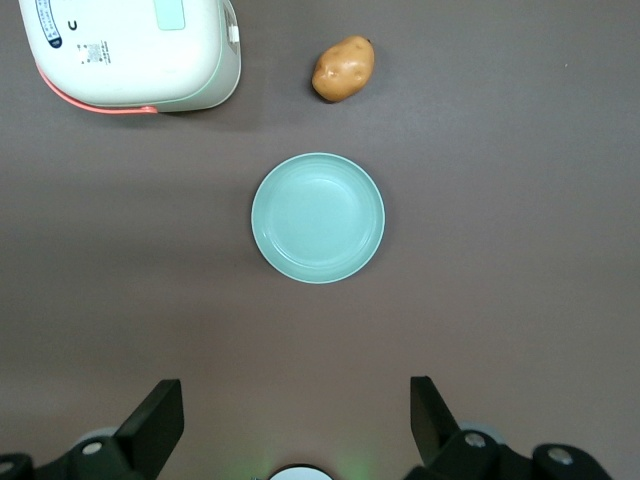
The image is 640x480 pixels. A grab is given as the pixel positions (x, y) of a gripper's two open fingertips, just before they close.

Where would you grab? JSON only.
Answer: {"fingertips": [[327, 41], [359, 99]]}

